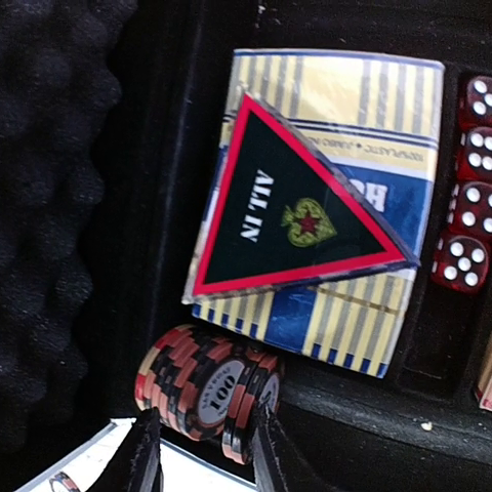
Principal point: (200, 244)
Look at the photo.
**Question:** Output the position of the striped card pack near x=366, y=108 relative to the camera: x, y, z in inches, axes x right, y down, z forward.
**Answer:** (1.8, -1.5, 3.3)

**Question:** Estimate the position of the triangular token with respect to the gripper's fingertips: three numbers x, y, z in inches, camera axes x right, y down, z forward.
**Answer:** (0.9, -2.3, -0.2)

